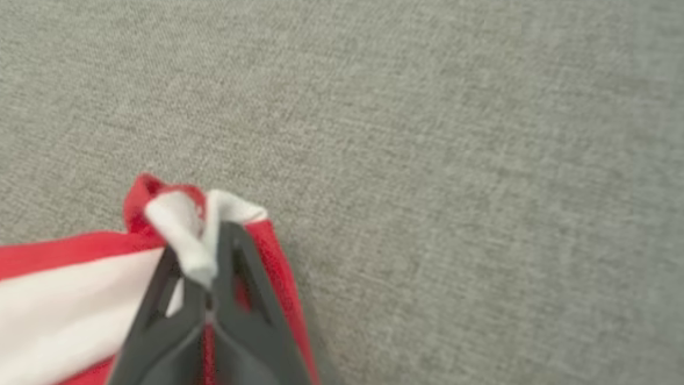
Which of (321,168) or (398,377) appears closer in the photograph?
(398,377)

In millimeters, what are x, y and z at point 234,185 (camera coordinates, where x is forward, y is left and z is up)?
(123, 23, 2)

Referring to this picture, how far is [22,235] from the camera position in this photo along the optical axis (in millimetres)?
122

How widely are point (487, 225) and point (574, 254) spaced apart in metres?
0.01

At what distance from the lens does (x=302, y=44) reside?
0.465 feet

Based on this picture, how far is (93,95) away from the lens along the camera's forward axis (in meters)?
0.14

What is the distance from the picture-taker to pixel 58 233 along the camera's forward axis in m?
0.12

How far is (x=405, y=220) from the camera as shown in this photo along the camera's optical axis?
11.7cm

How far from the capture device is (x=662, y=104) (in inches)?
4.95

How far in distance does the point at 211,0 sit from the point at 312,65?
38 millimetres

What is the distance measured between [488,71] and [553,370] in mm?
62

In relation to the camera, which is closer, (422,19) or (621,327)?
(621,327)

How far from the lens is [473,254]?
0.11 meters

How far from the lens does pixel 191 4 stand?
0.503 ft

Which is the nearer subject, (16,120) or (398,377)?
(398,377)

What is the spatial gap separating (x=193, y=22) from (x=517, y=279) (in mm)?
99

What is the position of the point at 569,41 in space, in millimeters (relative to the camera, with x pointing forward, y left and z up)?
(136, -46, 32)

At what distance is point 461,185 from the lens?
120mm

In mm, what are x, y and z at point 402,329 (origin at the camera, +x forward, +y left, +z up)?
(106, -10, -24)

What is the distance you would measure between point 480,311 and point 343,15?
7.7 cm
